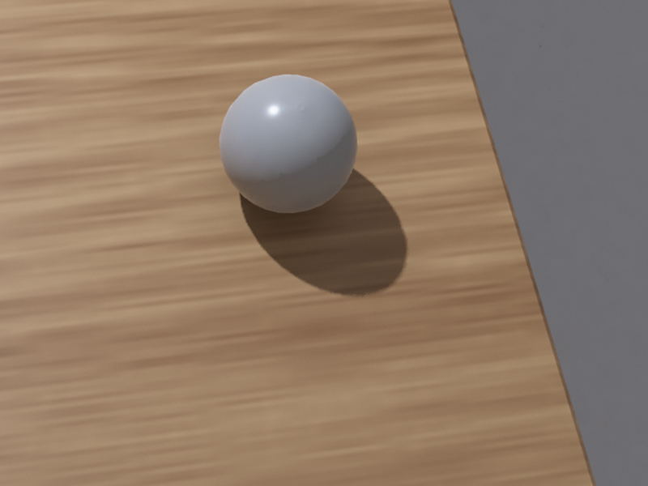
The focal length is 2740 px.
### How much is the distance from point (542, 244) to the ball at (288, 143)?
a) 48.7 cm
b) 145.5 cm
c) 84.2 cm
c

### What distance is the ball at (288, 143) from the camera at?
a) 40.9 cm
b) 58.1 cm
c) 82.6 cm
d) 117.4 cm
c

### Say the depth of point (270, 194).
a) 83.4 cm
b) 314.7 cm
c) 202.1 cm
d) 129.8 cm
a

### How far back from the lens is point (40, 117)?
a) 143.0 cm
b) 237.6 cm
c) 51.8 cm
d) 86.1 cm
d

### Depth comparison between point (409, 309) and point (612, 141): which is farther?
a) point (409, 309)
b) point (612, 141)
b

### Farther one, point (288, 164) or point (542, 244)?
a) point (288, 164)
b) point (542, 244)
b

